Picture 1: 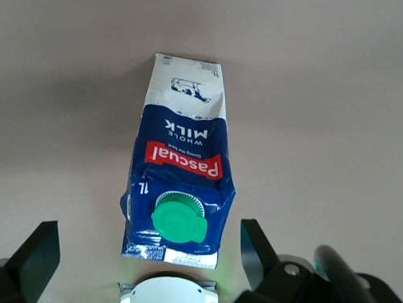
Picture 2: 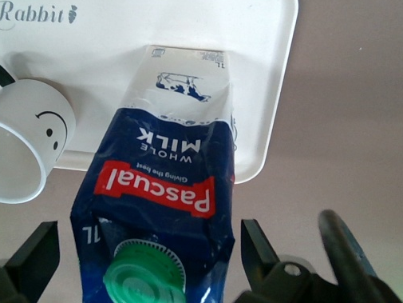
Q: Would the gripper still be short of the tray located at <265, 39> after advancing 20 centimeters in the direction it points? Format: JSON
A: {"result": false}
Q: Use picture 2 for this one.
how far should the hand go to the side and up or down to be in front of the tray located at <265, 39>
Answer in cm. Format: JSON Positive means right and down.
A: {"right_cm": 9.6, "down_cm": -11.0}
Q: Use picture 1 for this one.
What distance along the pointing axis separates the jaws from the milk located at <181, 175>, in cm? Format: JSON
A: {"result_cm": 4.1}
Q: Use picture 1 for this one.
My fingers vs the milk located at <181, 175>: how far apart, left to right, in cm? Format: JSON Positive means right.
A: {"right_cm": 1.9}
